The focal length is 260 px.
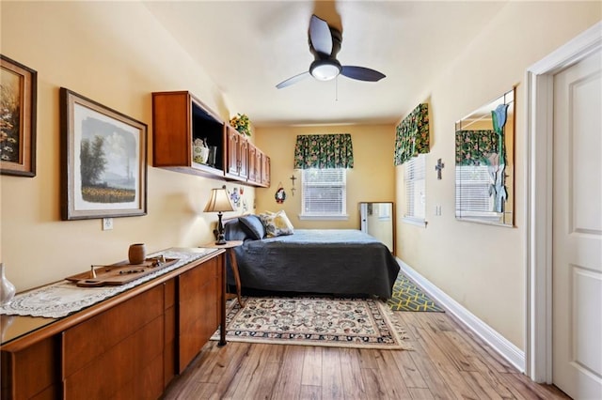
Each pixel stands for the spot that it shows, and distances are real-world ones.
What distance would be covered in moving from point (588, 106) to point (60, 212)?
117 inches

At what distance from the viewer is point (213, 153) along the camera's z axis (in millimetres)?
2711

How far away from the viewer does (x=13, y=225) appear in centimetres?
115

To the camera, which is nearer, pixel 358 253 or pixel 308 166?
pixel 358 253

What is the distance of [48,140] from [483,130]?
307 centimetres

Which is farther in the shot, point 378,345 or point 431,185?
point 431,185

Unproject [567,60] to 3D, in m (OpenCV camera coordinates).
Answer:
(1.57, -0.82, 1.53)

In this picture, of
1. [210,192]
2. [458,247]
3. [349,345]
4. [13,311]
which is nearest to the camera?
[13,311]

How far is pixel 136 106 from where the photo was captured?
76.7 inches

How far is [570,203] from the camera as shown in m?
1.60

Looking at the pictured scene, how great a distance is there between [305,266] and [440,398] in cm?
184

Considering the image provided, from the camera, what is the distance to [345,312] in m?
2.80

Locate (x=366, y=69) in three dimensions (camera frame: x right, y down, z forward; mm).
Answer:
(608, -1211, 2416)

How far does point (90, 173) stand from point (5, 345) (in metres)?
1.06

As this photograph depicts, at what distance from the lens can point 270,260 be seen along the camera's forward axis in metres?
3.24

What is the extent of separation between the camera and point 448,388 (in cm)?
169

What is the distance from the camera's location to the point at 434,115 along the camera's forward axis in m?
3.32

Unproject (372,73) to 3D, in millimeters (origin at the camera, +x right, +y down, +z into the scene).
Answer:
(672, -1197, 2459)

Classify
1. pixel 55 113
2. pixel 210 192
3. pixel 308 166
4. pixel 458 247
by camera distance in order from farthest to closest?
pixel 308 166
pixel 210 192
pixel 458 247
pixel 55 113

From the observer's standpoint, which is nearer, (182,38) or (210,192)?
(182,38)

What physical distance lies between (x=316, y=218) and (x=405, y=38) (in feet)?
11.3

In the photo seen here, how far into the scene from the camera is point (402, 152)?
167 inches

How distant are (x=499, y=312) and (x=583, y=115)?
150 cm
